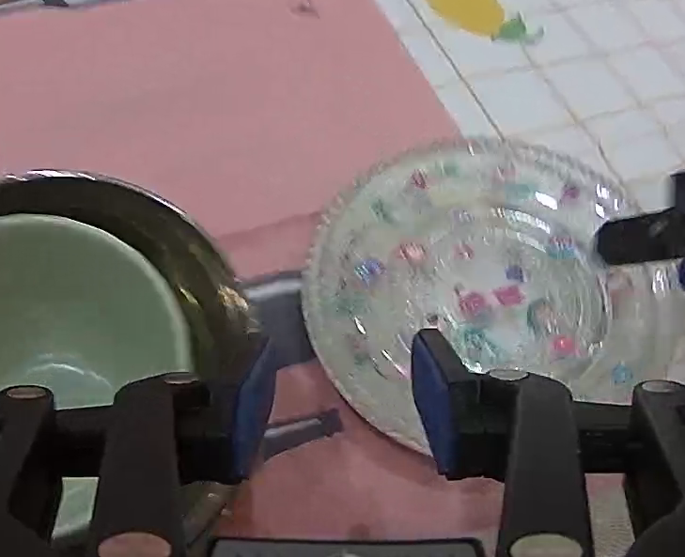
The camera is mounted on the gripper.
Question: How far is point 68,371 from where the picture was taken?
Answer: ~21.1 centimeters.

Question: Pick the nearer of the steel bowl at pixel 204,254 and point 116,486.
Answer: Point 116,486.

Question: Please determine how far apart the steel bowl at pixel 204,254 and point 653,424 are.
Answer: ~13.2 centimeters.

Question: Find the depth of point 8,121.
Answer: ~32.7 centimeters.

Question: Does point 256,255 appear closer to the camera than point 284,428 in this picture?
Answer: No.

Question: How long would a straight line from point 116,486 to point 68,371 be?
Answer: ~14.9 centimeters.

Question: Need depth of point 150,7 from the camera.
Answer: ~38.1 centimeters.

